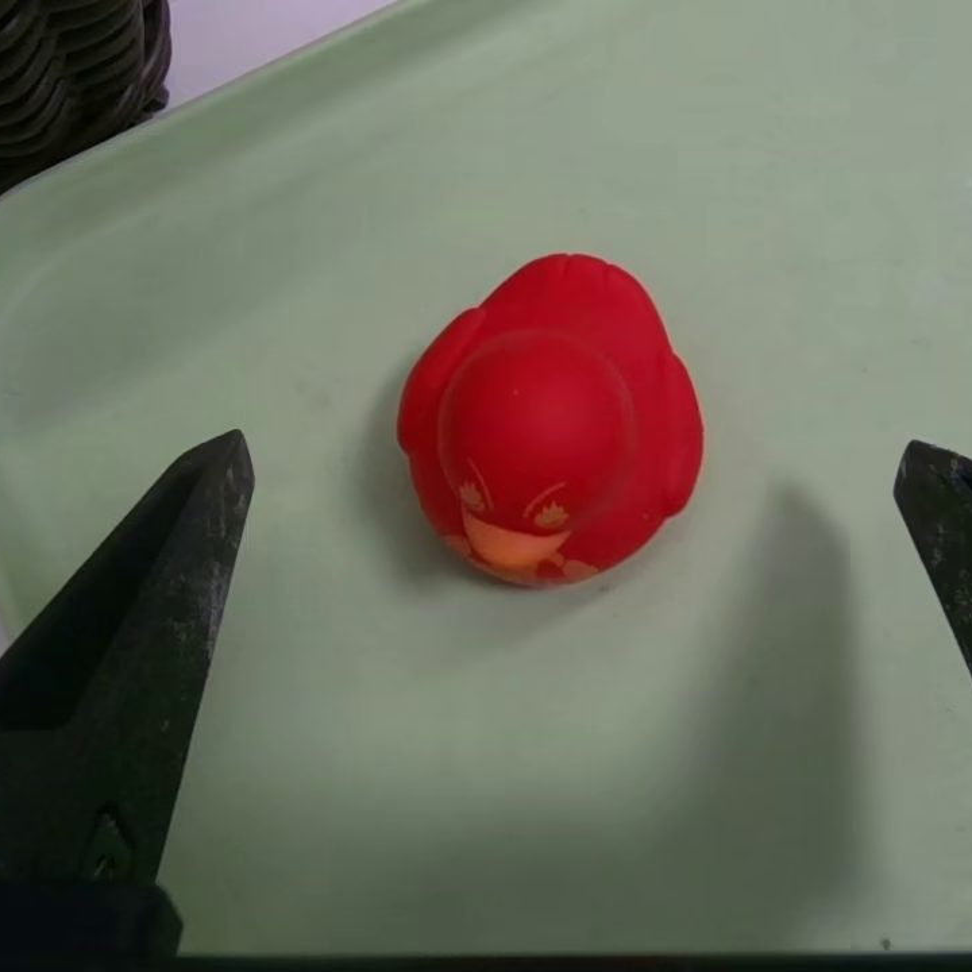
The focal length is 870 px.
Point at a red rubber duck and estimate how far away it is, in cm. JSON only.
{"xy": [550, 420], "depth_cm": 10.8}
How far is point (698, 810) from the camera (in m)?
0.13
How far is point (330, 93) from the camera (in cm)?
17.3
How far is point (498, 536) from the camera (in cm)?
11.4
